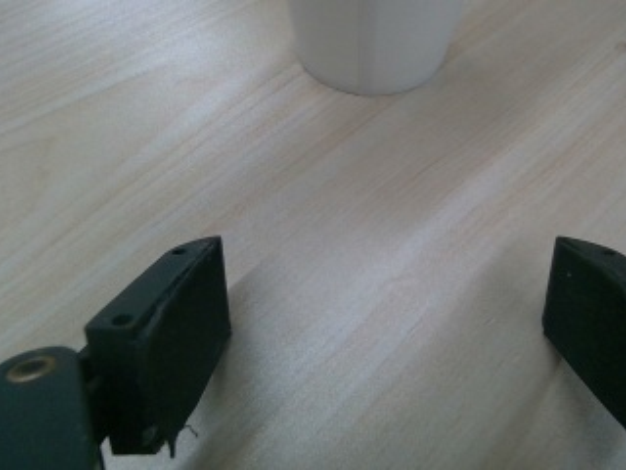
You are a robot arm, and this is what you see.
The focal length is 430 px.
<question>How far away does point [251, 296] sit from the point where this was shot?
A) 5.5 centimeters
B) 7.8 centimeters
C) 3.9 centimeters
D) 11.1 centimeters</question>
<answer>D</answer>
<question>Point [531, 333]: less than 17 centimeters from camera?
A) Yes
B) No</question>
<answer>A</answer>
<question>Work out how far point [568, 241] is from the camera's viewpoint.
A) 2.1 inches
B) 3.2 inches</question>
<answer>B</answer>
